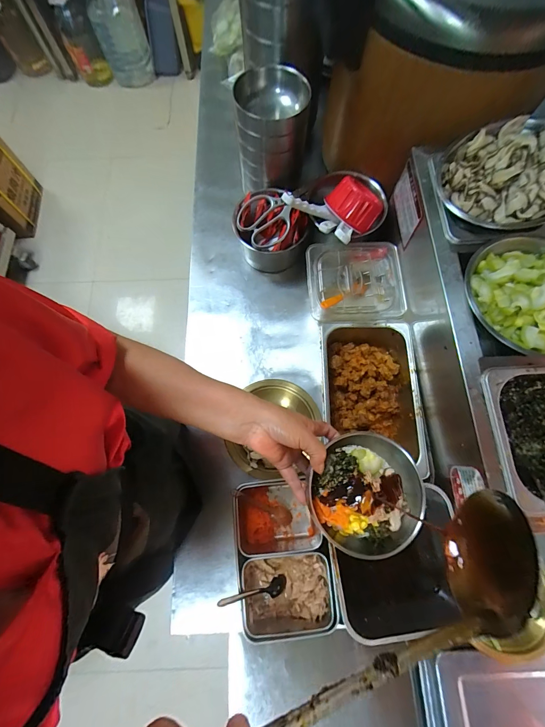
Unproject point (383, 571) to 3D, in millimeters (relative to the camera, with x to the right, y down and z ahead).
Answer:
(183, 344, 513)

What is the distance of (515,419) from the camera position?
0.408m

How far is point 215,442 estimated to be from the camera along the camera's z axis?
0.606m

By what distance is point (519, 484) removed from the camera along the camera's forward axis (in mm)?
358

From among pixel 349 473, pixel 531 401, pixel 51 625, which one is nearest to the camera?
pixel 51 625

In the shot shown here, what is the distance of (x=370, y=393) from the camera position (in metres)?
0.547

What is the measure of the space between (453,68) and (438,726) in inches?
39.49

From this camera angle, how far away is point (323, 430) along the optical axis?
40.8 centimetres

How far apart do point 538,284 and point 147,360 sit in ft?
1.619

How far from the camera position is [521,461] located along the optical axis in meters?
0.412

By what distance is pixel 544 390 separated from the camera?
40.4 centimetres

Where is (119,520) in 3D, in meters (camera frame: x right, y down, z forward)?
(-0.160, 0.164, 0.325)

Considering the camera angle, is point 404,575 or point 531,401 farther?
point 404,575

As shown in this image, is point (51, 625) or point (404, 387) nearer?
point (51, 625)

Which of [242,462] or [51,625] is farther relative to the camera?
[242,462]

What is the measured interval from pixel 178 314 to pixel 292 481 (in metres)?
1.303

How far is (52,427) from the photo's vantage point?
0.230 metres

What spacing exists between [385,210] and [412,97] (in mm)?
162

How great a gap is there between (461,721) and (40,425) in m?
0.726

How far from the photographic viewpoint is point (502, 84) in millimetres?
477

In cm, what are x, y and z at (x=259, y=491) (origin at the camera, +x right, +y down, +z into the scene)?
(-2.2, 22.9, 55.5)

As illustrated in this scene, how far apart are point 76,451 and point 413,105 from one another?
670 mm

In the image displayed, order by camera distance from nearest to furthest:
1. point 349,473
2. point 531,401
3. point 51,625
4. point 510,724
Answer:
point 51,625, point 349,473, point 531,401, point 510,724
